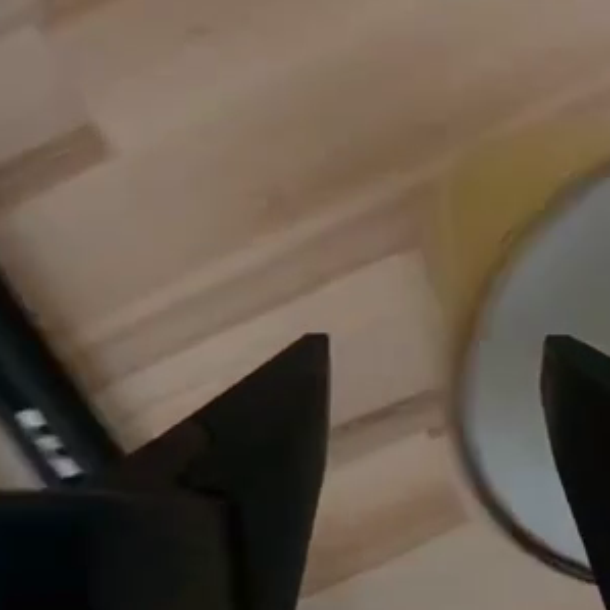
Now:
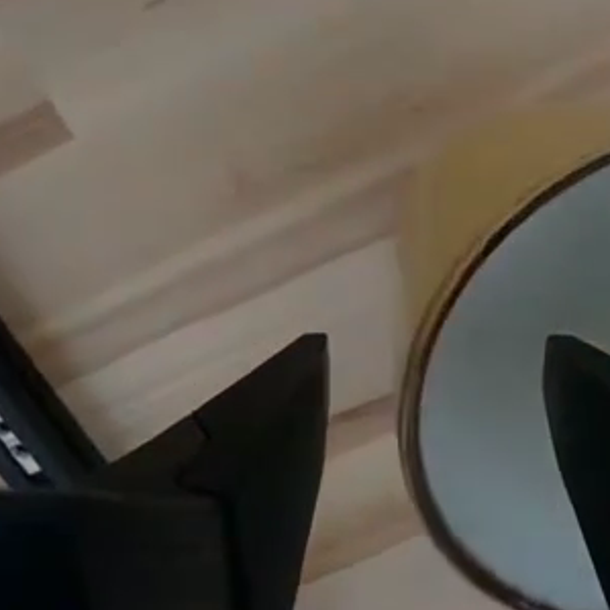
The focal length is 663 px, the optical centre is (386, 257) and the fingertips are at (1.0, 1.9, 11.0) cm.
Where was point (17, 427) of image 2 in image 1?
[57, 431]
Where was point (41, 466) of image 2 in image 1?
[82, 468]
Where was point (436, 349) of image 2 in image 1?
[471, 348]
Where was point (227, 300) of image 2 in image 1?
[255, 309]
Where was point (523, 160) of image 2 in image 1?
[534, 170]
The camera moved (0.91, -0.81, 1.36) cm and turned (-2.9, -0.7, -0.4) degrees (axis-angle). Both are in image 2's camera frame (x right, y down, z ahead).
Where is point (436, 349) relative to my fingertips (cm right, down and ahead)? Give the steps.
In image 1: (471, 348)
Lens distortion: small
Without the rotation = (471, 348) rotated by (2.9, 0.7, 0.4) degrees = (478, 315)
Disparity in x = 478 - 436 = 42 px
Pixels from centre = 478 - 386 = 92 px
Depth = (focal length * move right - pixels from centre * move ahead) / disparity = (663 * 0.91 - 92 * 1.36) / 42 = (603.33 - 125.12) / 42 = 478.21 / 42 = 11.4 cm
Right of the camera = (x - centre x) * depth / focal length = (436 - 386) * 11.4 / 663 = 0.9 cm
Down from the camera = (y - centre y) * depth / focal length = (349 - 257) * 11.4 / 663 = 1.6 cm
Offset = (right, down, depth) - fingertips = (0.9, 1.6, 11.4) - (1.0, 1.9, 11.0) = (-0.1, -0.3, 0.4) cm
Between the fingers? maybe
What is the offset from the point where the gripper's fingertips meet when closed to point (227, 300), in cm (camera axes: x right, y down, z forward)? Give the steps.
In image 1: (255, 309)
Lens distortion: small
Without the rotation = (255, 309) rotated by (2.9, 0.7, 0.4) degrees = (263, 274)
Disparity in x = 263 - 227 = 36 px
Pixels from centre = 263 - 386 = -123 px
Depth = (focal length * move right - pixels from centre * move ahead) / disparity = (663 * 0.91 - (-123) * 1.36) / 36 = (603.33 - (-167.28)) / 36 = 770.61 / 36 = 21.4 cm
Right of the camera = (x - centre x) * depth / focal length = (227 - 386) * 21.4 / 663 = -5.1 cm
Down from the camera = (y - centre y) * depth / focal length = (300 - 257) * 21.4 / 663 = 1.4 cm
Offset = (right, down, depth) - fingertips = (-5.1, 1.4, 21.4) - (1.0, 1.9, 11.0) = (-6.1, -0.5, 10.4) cm
Between the fingers? no
